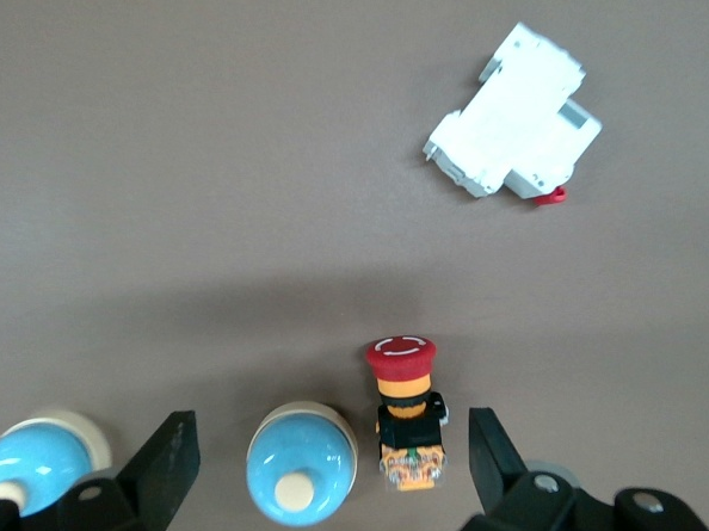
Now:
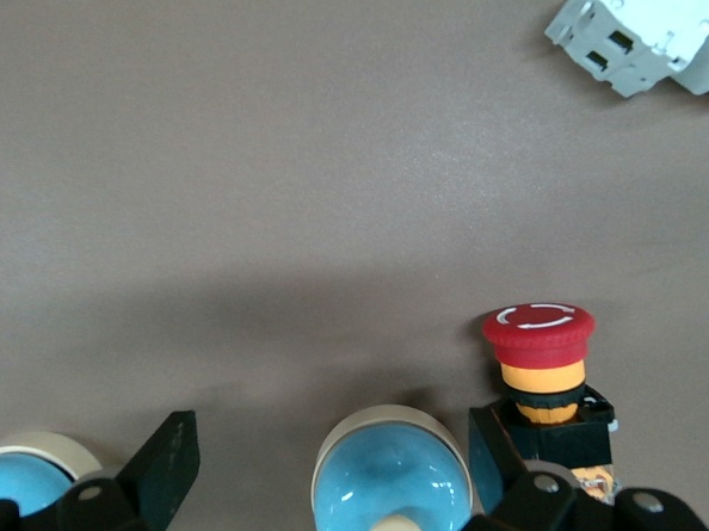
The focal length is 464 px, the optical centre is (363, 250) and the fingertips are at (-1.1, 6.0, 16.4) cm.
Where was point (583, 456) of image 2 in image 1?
[423, 439]
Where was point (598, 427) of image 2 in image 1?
[434, 421]
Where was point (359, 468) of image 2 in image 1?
[279, 443]
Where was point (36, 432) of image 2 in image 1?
[56, 409]
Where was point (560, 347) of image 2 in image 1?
[412, 367]
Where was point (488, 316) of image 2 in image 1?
[371, 345]
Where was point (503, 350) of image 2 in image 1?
[376, 369]
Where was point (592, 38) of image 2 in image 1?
[445, 163]
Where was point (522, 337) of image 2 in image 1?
[387, 360]
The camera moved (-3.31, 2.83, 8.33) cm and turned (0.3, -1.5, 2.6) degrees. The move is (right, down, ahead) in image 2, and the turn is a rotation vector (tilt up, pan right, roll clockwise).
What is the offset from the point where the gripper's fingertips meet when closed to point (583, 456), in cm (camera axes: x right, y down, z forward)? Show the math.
In image 1: (423, 439)
Lens distortion: small
Corrected for the turn = (423, 439) rotated by (-0.3, 1.5, -2.6) degrees = (444, 439)
Parallax in x = 444 - 583 = -139 px
Pixels from centre = 444 - 363 = 81 px
Depth = (focal length * move right - pixels from centre * move ahead) / parallax = (464 * (-3.31) - 81 * 8.33) / (-139) = (-1535.84 - 674.73) / (-139) = -2210.57 / (-139) = 15.9 cm
Right of the camera = (x - centre x) * depth / focal length = (583 - 363) * 15.9 / 464 = 7.5 cm
Down from the camera = (y - centre y) * depth / focal length = (456 - 250) * 15.9 / 464 = 7.1 cm
From the fingertips = (right, down, depth) - fingertips = (7.5, 7.1, 15.9) - (-1.1, 6.0, 16.4) = (8.6, 1.1, -0.5) cm
Would the fingertips close on that exact spot? no
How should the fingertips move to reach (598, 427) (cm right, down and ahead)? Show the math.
In image 1: (434, 421)
Lens distortion: small
Corrected for the turn = (434, 421) rotated by (-0.3, 1.5, -2.6) degrees = (454, 421)
Parallax in x = 454 - 598 = -144 px
Pixels from centre = 454 - 363 = 91 px
Depth = (focal length * move right - pixels from centre * move ahead) / parallax = (464 * (-3.31) - 91 * 8.33) / (-144) = (-1535.84 - 758.03) / (-144) = -2293.87 / (-144) = 15.9 cm
Right of the camera = (x - centre x) * depth / focal length = (598 - 363) * 15.9 / 464 = 8.1 cm
Down from the camera = (y - centre y) * depth / focal length = (427 - 250) * 15.9 / 464 = 6.1 cm
From the fingertips = (right, down, depth) - fingertips = (8.1, 6.1, 15.9) - (-1.1, 6.0, 16.4) = (9.2, 0.1, -0.5) cm
Would the fingertips close on that exact spot? no
